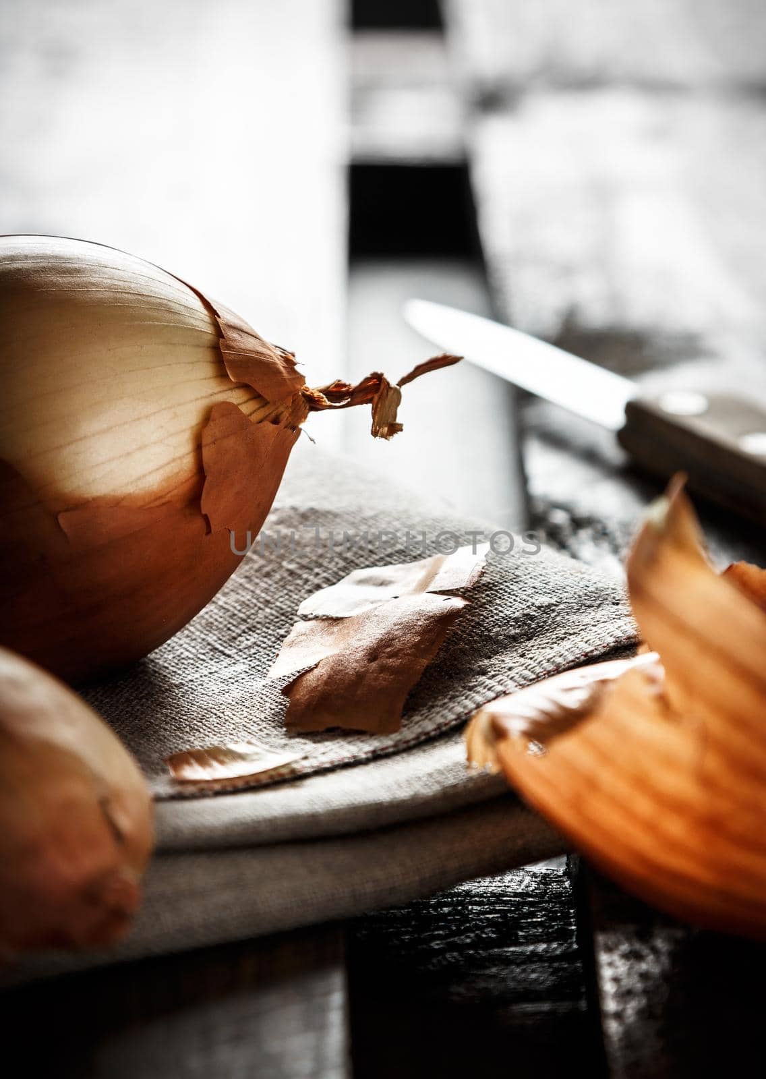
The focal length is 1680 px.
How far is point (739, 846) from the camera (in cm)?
22.2
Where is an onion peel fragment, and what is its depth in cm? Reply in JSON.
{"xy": [370, 641], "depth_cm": 28.2}
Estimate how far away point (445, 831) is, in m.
0.26
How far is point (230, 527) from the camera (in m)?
0.28
